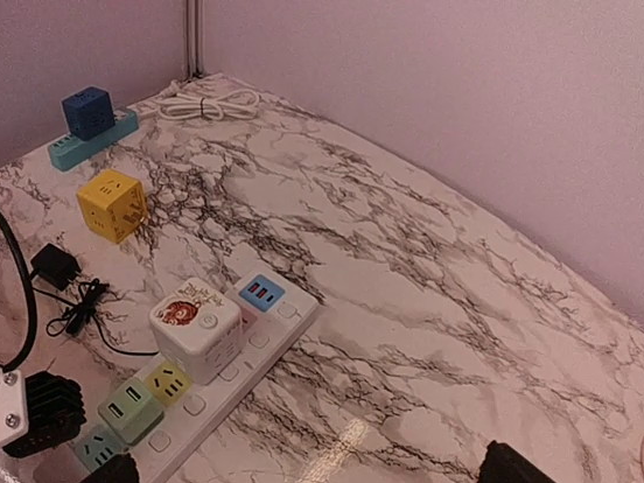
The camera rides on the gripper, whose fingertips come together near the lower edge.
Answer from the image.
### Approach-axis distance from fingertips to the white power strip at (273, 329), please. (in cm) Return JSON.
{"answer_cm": 24.4}

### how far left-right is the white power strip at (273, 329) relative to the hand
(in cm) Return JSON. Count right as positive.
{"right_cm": -2.5}

